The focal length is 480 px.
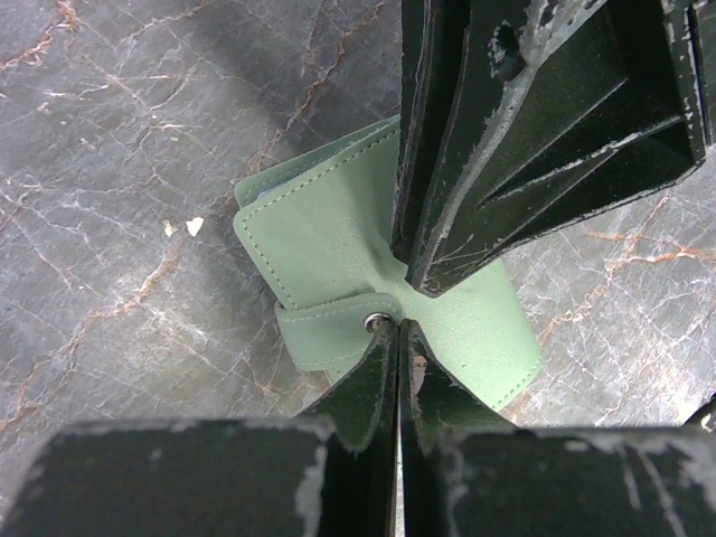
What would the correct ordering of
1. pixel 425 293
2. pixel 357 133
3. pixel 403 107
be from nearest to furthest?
pixel 403 107 → pixel 425 293 → pixel 357 133

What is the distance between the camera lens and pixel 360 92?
0.169 m

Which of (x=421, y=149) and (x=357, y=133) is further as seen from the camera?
(x=357, y=133)

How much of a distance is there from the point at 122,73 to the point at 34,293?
0.071m

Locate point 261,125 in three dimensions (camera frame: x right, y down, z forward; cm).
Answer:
(-3.1, -4.7, 16.3)

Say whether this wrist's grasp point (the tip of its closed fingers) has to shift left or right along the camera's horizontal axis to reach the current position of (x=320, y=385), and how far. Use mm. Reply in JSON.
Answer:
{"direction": "left", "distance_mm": 26}

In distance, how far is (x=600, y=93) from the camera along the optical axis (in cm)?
10.2

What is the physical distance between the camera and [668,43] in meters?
0.077

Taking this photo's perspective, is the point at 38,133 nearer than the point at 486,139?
No

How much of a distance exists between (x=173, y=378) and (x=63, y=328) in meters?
0.036

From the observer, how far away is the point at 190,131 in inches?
6.22

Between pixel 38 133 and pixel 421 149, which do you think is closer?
pixel 421 149

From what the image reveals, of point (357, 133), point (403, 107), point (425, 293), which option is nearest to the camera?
point (403, 107)

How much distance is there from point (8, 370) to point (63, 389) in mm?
15

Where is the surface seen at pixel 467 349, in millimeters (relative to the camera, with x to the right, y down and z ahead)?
(37, 28, 161)

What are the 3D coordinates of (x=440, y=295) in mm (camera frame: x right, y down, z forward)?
(25, 8, 144)

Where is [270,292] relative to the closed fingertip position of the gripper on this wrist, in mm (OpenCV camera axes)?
(-43, -11, 22)

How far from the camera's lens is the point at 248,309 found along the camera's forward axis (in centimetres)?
16.9

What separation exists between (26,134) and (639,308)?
0.786 ft

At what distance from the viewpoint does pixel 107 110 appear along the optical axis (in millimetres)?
152

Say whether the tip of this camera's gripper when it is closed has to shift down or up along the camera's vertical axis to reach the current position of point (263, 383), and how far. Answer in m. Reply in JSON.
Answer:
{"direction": "down", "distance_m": 0.021}

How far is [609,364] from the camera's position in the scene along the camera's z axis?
0.210 metres

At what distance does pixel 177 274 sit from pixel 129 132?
0.150 ft

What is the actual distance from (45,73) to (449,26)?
118mm

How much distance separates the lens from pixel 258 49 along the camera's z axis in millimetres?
159

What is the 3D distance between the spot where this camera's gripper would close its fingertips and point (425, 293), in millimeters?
16

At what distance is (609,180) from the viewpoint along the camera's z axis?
0.388 feet
